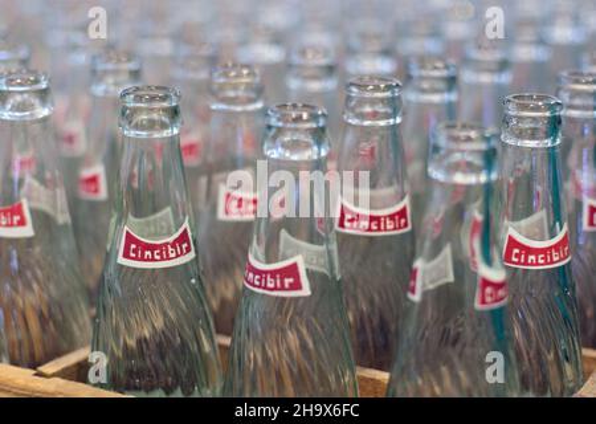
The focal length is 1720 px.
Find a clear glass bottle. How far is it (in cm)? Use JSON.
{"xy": [152, 264], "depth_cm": 76.8}
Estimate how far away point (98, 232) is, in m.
0.97
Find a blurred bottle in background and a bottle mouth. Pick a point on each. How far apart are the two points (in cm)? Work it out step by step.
Blurred bottle in background: at (538, 248), depth: about 76.9 cm
Bottle mouth: at (465, 137), depth: about 69.4 cm
Gap across the image: about 6.1 cm
Depth gap = 76.9 - 69.4 = 7.5 cm
Distance = sqrt(gap across the image^2 + depth gap^2) = sqrt(6.1^2 + 7.5^2) = 9.7 cm
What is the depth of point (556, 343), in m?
0.79
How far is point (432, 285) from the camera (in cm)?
71.2
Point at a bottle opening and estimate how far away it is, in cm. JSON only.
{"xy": [150, 111], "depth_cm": 75.7}
